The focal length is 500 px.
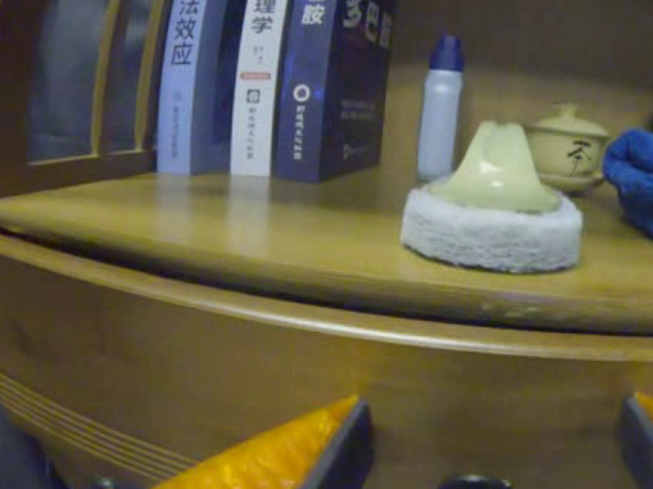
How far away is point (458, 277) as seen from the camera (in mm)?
167

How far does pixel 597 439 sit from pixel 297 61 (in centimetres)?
32.5

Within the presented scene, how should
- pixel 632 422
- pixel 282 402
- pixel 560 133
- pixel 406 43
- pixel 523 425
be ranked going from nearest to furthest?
pixel 632 422
pixel 523 425
pixel 282 402
pixel 560 133
pixel 406 43

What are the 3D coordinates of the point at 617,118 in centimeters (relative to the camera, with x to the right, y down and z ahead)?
(27.8, -14.4, 41.5)

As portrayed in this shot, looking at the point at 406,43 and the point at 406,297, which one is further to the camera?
the point at 406,43

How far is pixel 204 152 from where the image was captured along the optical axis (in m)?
0.377

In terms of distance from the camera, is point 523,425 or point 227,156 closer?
point 523,425

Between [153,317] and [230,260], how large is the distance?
3.7 cm

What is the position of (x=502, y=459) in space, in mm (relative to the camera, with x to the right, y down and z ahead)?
(50, 80, 139)

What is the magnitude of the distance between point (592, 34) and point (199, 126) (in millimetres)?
377

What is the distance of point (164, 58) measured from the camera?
1.150 ft

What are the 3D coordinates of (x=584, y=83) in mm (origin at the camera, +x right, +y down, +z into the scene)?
(243, -184, 417)

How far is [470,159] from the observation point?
195 millimetres

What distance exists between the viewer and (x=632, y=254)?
192 mm

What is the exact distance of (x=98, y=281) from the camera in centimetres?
17.1

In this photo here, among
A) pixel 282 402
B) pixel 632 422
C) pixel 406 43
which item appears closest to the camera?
pixel 632 422

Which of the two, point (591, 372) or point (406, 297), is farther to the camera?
point (406, 297)

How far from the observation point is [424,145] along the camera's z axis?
1.282 ft

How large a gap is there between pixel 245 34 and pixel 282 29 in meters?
0.030

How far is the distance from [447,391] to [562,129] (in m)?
0.284

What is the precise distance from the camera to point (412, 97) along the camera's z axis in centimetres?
47.6

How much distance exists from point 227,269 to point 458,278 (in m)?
0.082

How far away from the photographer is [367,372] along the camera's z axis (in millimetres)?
145
